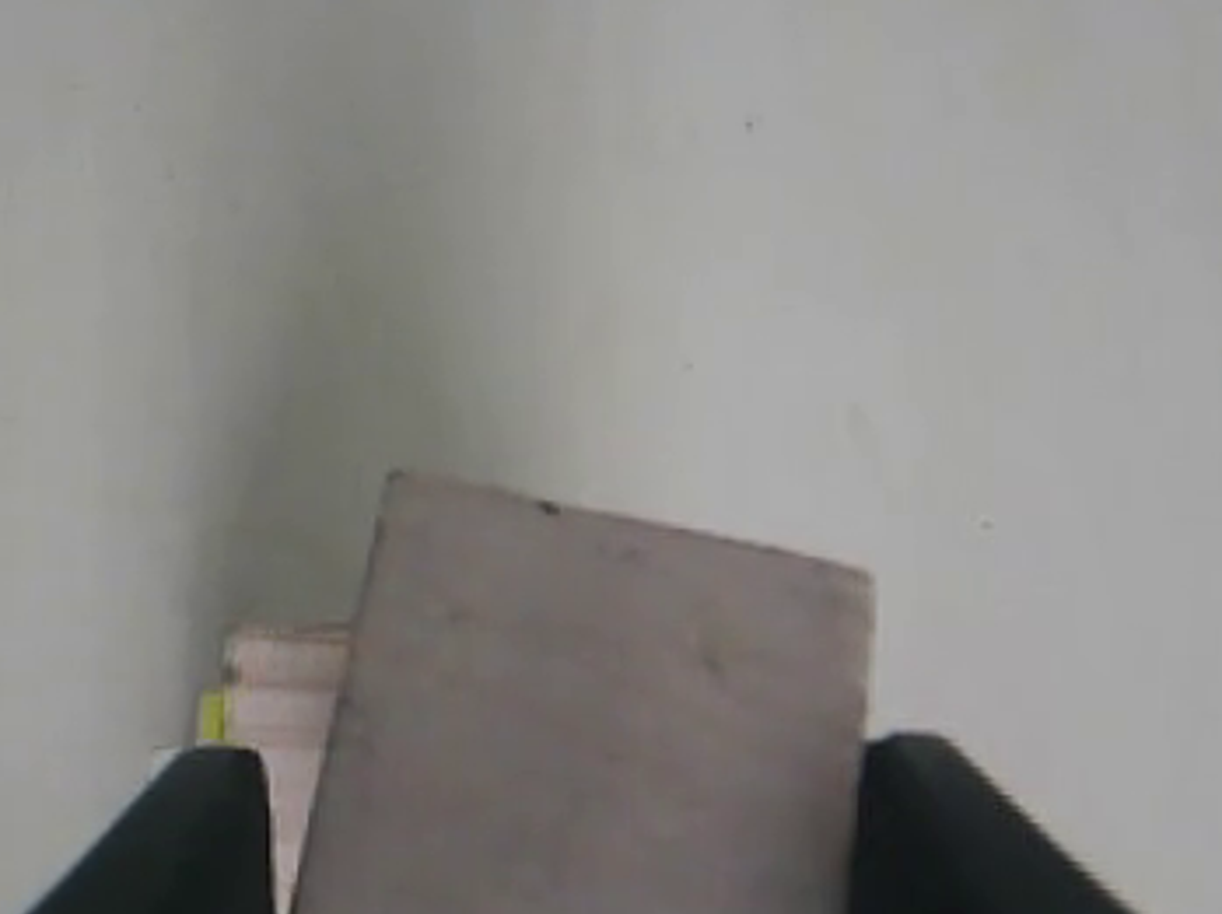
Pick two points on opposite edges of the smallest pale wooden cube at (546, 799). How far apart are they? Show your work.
Actual size ~ 3.5 cm
Opposite edges: (328, 759), (844, 854)
Size in the image = sqrt((844 - 328)**2 + (854 - 759)**2) = 525 px
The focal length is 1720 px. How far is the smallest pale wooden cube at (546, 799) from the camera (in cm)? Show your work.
Distance = focal length * actual size / size in the image = 1720 * 3.5 / 525 = 11.5 cm
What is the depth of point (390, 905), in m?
0.093
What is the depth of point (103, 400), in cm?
39.8
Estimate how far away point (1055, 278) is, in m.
0.451
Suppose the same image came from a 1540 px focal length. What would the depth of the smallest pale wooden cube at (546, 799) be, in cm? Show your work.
Distance = focal length * actual size / size in the image = 1540 * 3.5 / 525 = 10.3 cm
